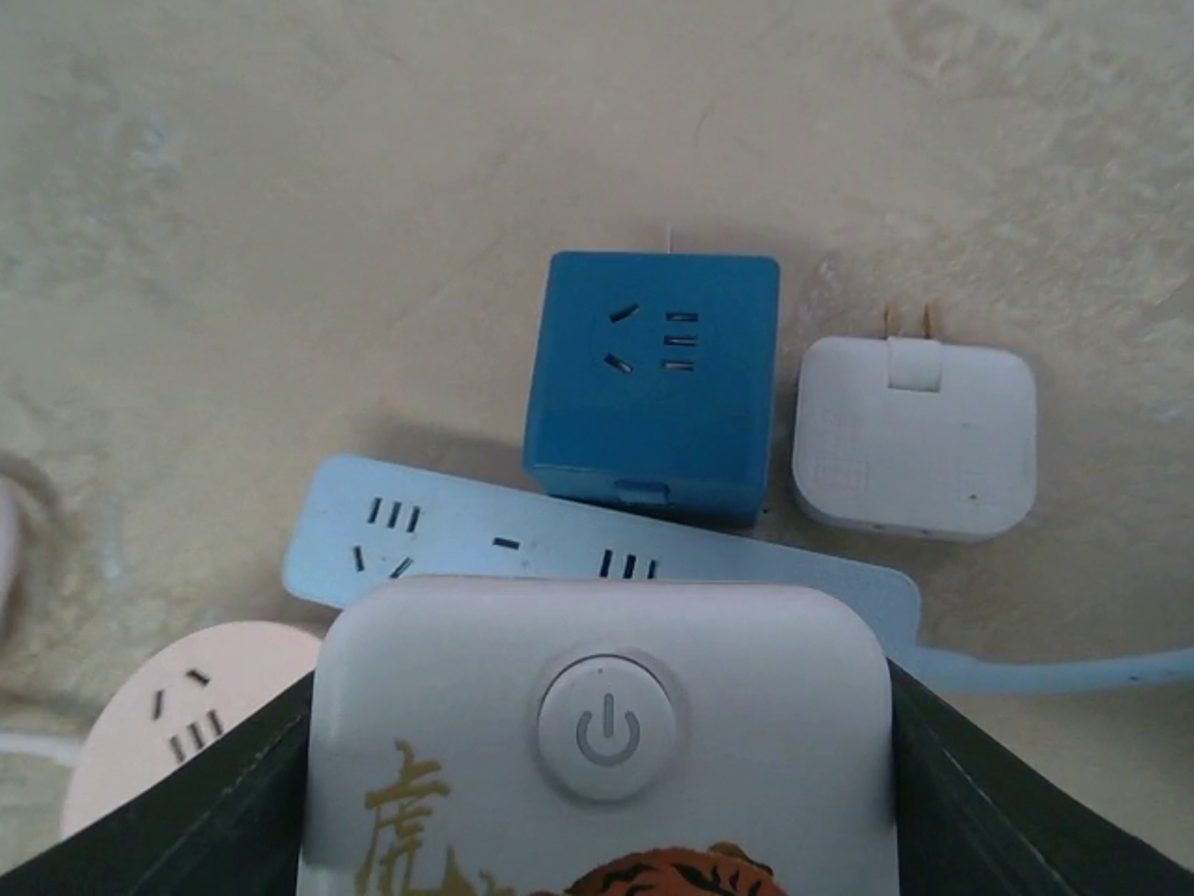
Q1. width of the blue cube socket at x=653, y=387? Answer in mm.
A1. 58 mm

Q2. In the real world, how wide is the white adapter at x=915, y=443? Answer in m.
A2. 0.064 m

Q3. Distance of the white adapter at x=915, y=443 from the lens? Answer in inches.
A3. 8.0 in

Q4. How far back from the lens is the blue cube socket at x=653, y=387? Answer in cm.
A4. 17.4 cm

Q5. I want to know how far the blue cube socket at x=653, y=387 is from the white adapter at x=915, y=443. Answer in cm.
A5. 8.2 cm

